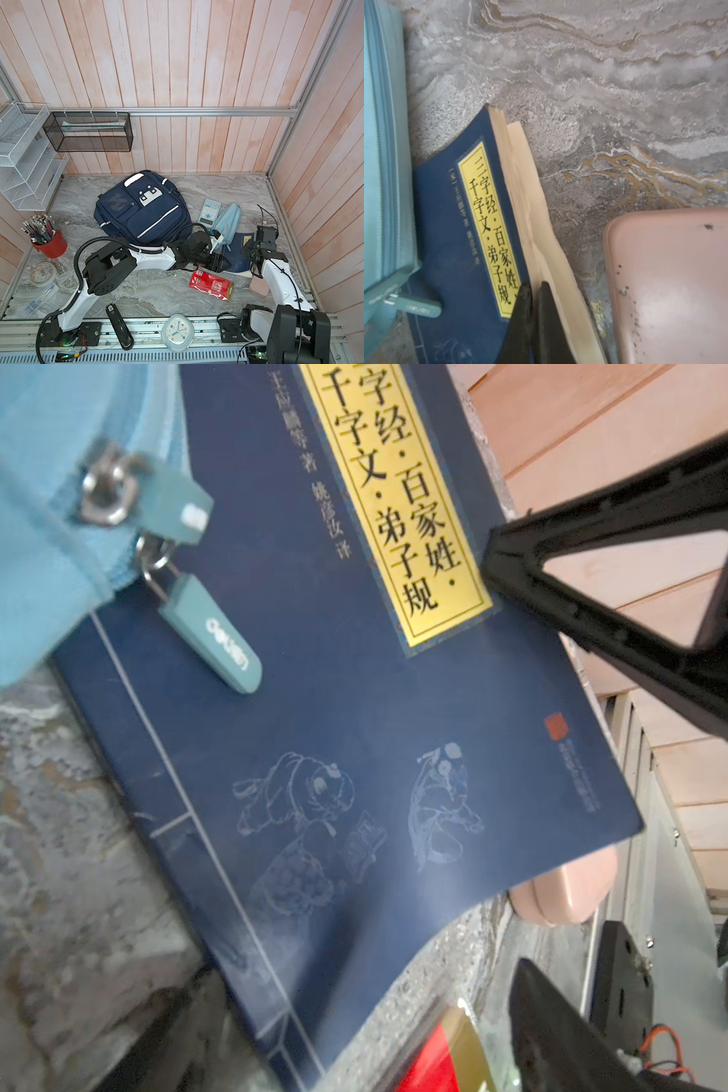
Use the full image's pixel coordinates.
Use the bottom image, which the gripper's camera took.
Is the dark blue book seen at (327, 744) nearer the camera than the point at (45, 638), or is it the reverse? the point at (45, 638)
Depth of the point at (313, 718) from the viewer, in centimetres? about 11.4 cm
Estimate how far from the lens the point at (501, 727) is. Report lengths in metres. about 0.138 m
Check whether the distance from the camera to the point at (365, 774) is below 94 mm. no
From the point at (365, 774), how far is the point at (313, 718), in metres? about 0.022 m
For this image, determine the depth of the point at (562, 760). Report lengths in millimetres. about 143 mm
